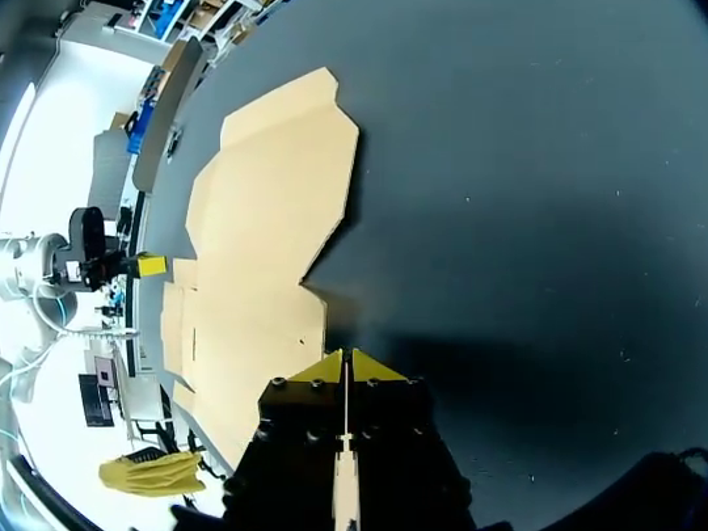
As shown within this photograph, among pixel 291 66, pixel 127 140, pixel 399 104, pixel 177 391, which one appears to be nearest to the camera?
pixel 399 104

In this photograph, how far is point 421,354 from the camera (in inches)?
5.03

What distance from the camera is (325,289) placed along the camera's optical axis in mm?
170

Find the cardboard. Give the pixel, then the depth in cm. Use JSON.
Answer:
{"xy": [260, 251], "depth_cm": 21.5}

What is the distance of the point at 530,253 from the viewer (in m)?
0.101

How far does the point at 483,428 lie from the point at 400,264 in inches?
3.68

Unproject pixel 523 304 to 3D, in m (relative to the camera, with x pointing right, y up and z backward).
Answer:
(0.072, -0.017, -0.101)

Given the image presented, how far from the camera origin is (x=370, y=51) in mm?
170

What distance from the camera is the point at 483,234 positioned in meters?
0.116

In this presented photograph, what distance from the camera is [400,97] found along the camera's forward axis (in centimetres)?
14.9

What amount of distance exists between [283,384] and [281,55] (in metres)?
0.350

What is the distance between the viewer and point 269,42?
293mm

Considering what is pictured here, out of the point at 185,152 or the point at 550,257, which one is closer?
the point at 550,257

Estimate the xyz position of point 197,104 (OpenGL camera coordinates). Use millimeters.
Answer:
(-353, 362, -472)

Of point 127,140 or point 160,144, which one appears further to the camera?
point 127,140

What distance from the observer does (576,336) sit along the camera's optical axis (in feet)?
0.278

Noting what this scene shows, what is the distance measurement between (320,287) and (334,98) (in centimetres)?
14.3

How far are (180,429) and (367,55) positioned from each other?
3.883 meters
